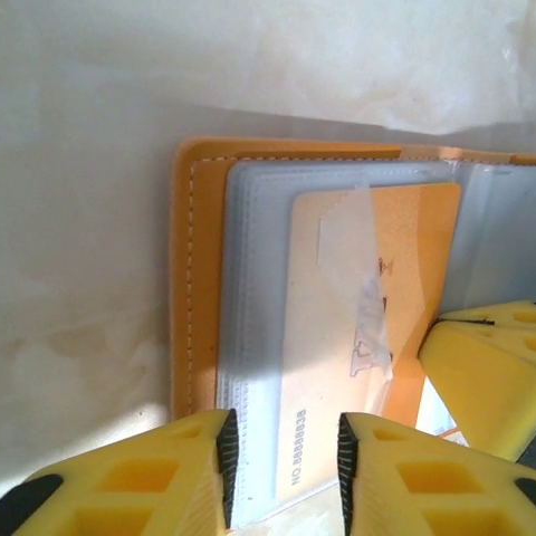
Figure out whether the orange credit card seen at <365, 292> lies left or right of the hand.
right
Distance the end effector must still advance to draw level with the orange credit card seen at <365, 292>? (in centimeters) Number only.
2.8
